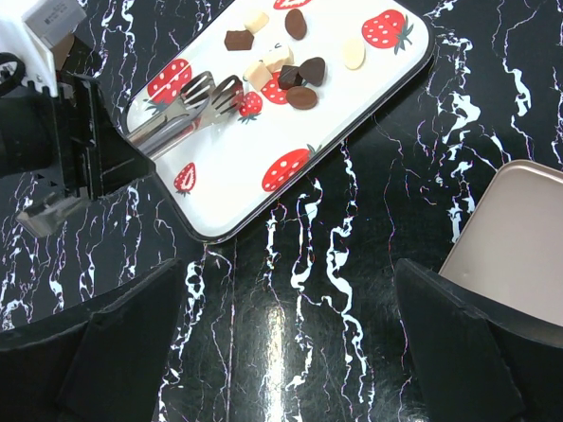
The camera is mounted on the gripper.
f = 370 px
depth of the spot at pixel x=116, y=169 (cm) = 34
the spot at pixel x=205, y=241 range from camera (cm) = 42
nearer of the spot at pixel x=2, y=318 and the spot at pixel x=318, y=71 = spot at pixel x=318, y=71
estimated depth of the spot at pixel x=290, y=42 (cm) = 47
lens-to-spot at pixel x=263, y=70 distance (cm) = 46
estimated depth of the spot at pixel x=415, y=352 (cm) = 12
